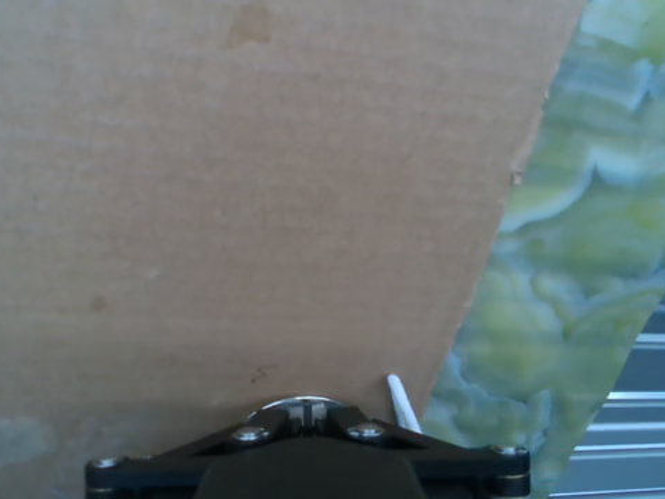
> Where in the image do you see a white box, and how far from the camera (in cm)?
White box not found.
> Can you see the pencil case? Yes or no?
No.
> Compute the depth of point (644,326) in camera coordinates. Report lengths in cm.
29
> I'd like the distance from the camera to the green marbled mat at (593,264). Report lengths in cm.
27
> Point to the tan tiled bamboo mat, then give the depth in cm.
No tan tiled bamboo mat in this image.
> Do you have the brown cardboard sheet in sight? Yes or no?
Yes.
